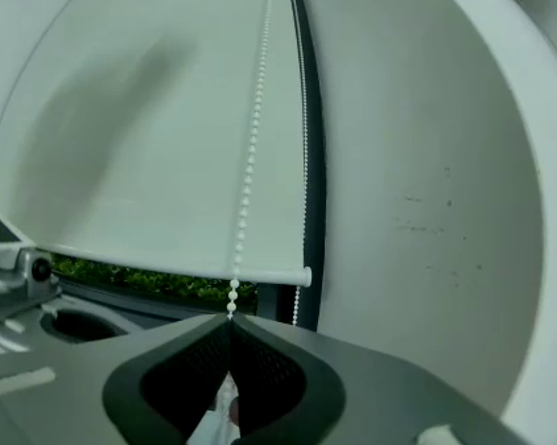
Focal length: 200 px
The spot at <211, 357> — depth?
Somewhere near 3.3 inches.

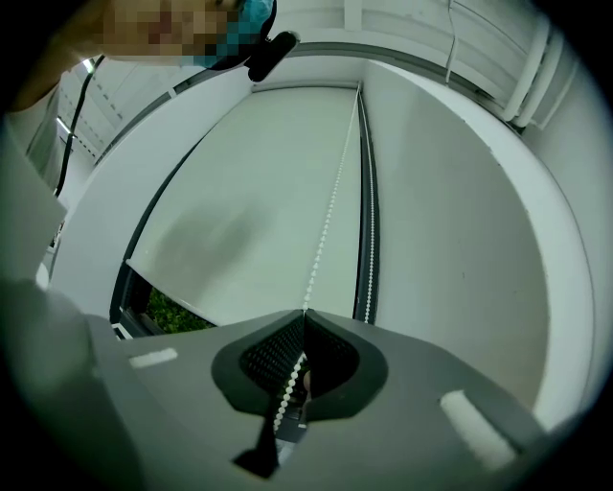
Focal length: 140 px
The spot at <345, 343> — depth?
Somewhere near 2.5 inches.

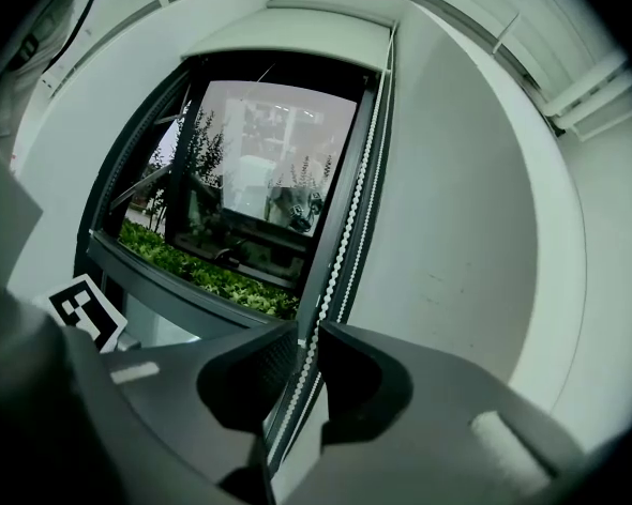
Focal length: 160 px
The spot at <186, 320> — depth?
Somewhere near 10.7 inches.

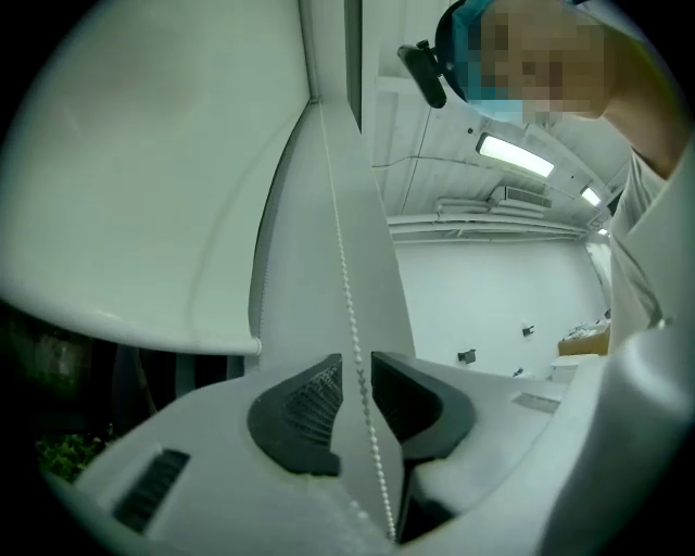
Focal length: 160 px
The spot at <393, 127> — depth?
Somewhere near 39.4 inches.

